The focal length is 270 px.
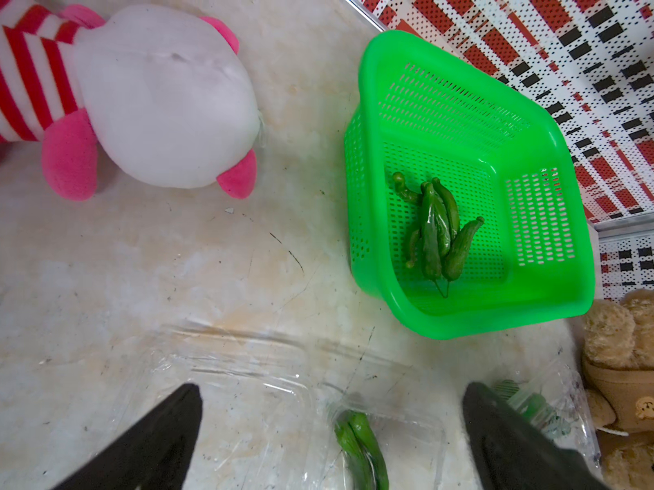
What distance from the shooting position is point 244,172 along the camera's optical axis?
0.708ft

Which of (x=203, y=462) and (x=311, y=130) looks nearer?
(x=203, y=462)

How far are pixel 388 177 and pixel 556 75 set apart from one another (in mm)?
373

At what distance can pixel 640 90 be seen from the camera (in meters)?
0.434

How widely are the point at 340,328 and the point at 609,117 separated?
1.995 feet

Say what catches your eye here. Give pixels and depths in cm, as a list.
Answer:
- green basket (485, 326): 24.2 cm

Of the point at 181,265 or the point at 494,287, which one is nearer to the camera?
the point at 181,265

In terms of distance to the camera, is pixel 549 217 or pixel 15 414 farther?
pixel 549 217

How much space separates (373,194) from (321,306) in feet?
0.403

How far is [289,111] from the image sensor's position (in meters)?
0.298

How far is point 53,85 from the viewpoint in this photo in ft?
0.501

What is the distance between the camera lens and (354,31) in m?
0.371

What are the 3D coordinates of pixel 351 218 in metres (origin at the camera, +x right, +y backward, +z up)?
(0.026, -0.293, 0.026)

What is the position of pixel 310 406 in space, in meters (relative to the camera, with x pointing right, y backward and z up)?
(-0.015, -0.257, -0.140)

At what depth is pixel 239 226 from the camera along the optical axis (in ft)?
0.828

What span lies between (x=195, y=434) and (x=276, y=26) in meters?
0.364

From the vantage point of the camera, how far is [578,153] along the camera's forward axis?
0.564m

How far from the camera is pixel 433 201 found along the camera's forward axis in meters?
0.346
